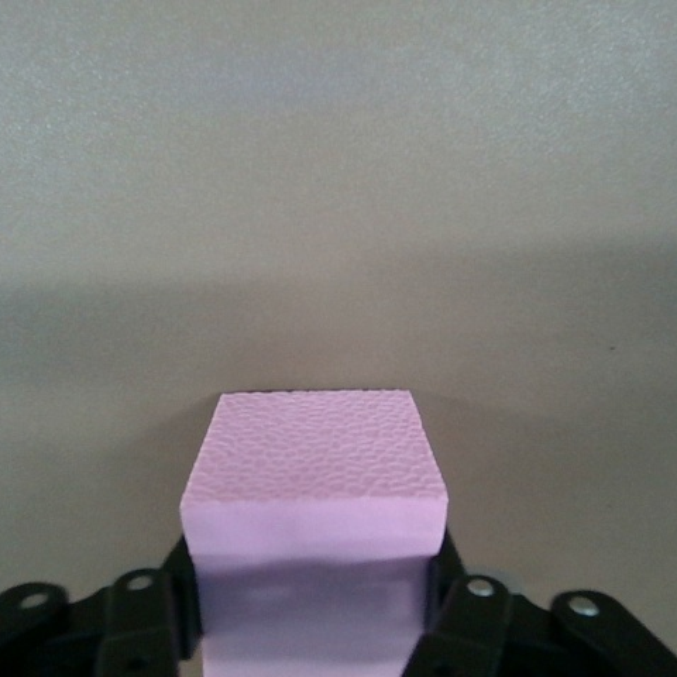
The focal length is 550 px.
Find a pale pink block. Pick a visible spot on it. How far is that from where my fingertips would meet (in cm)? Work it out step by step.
Where the fingertips would meet: pixel (321, 551), depth ~ 16.4 cm
Pale pink block: pixel (315, 501), depth ~ 11.3 cm
Forward = object depth - fingertip depth = 11.3 - 16.4 = -5.1 cm
Right of the fingertips ~ 0.2 cm
Down from the fingertips ~ -3.0 cm
Straight-line distance = sqrt(forward**2 + right**2 + down**2) = sqrt((-5.1)**2 + 0.2**2 + (-3.0)**2) = 5.9 cm
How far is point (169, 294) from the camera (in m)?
0.163
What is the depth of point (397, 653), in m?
0.127
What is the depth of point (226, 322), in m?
0.166
